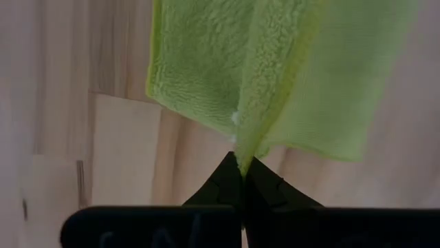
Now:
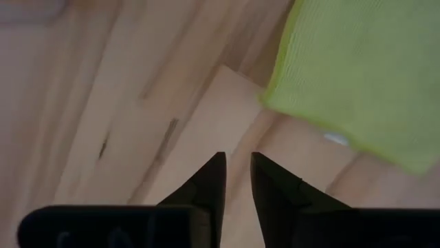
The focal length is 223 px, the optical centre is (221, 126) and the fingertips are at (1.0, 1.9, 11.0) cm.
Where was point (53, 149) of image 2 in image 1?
out of view
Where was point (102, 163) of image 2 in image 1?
[31, 223]
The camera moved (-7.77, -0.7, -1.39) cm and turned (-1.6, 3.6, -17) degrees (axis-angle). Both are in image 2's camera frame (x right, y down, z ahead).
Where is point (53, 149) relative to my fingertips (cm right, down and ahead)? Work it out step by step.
In image 1: out of view, so can't triangulate
Depth by eye ≈ 16.9 cm
Right of the camera ≈ -12.9 cm
Down from the camera ≈ 1.8 cm
Offset = (right, down, depth) − fingertips = (-12.9, 1.8, 16.9) − (1.0, 1.9, 11.0) = (-13.9, -0.1, 5.9) cm
Between the fingers? no
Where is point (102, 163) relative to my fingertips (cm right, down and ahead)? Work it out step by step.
In image 1: (31, 223)
Lens distortion: small
Without the rotation = (31, 223) rotated by (1.6, -3.6, 17) degrees = (-14, 157)
Disparity in x = -14 − 102 = -116 px
Pixels from centre = -14 − 221 = -235 px
Depth = (focal length × move right − pixels from centre × move ahead) / disparity = (223 × (-7.77) − (-235) × (-1.39)) / (-116) = (-1732.71 − 326.65) / (-116) = -2059.36 / (-116) = 17.8 cm
Right of the camera = (x − centre x) × depth / focal length = (102 − 221) × 17.8 / 223 = -9.5 cm
Down from the camera = (y − centre y) × depth / focal length = (163 − 126) × 17.8 / 223 = 3.0 cm
Offset = (right, down, depth) − fingertips = (-9.5, 3.0, 17.8) − (1.0, 1.9, 11.0) = (-10.5, 1.1, 6.8) cm
Between the fingers? no
